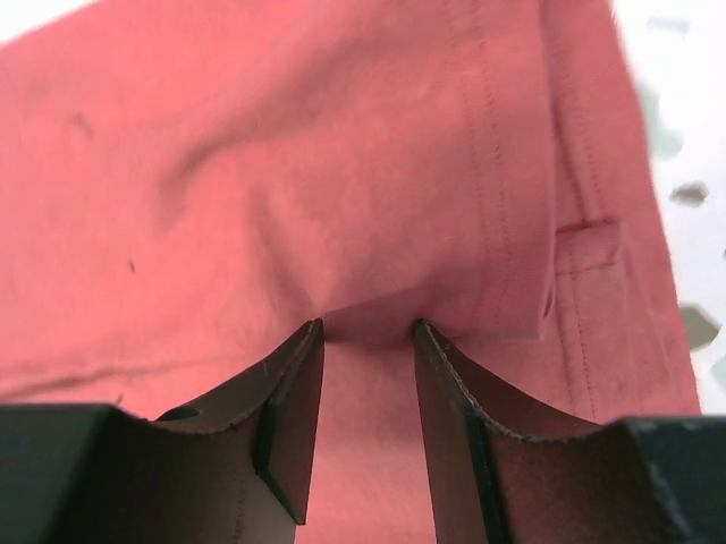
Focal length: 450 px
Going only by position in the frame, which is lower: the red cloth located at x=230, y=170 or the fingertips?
the fingertips
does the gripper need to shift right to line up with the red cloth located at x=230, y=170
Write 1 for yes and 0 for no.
0
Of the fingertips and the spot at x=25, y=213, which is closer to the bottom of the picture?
the fingertips
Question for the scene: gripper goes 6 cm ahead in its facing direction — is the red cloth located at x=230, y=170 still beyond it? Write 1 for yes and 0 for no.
0
